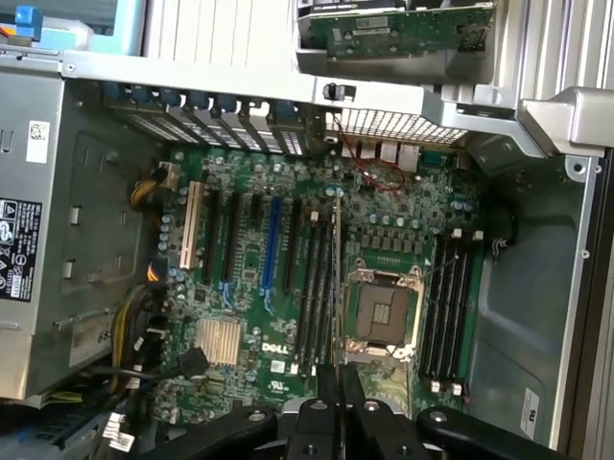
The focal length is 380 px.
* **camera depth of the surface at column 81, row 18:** 37.1 cm.
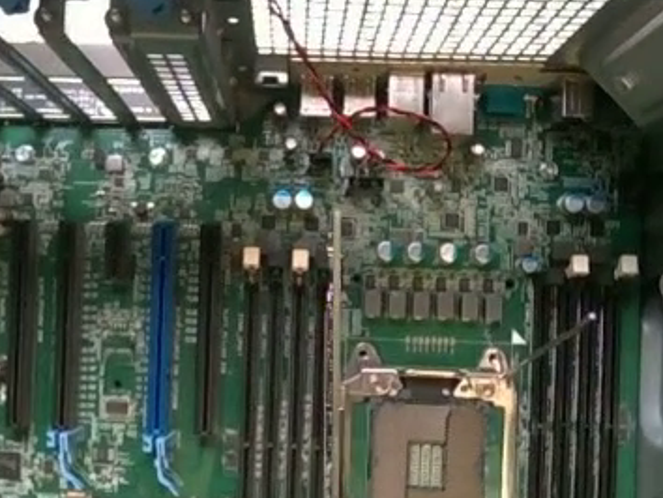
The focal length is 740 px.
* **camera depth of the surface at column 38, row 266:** 31.5 cm.
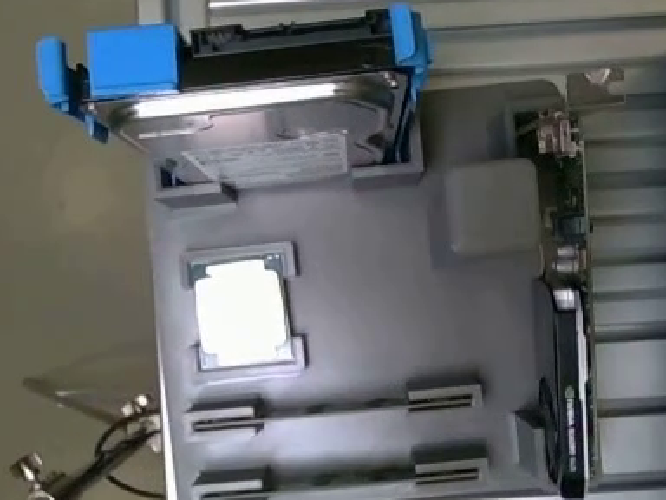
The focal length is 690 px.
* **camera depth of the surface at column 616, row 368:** 35.0 cm.
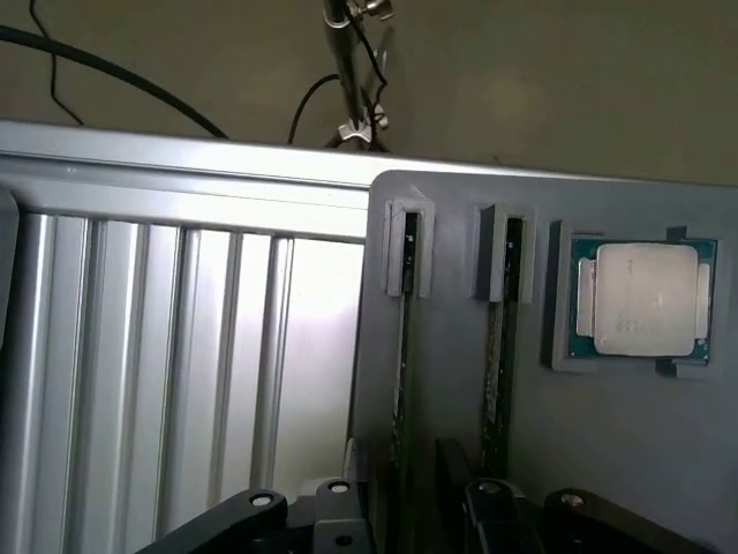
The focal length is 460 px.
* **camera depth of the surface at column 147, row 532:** 19.4 cm.
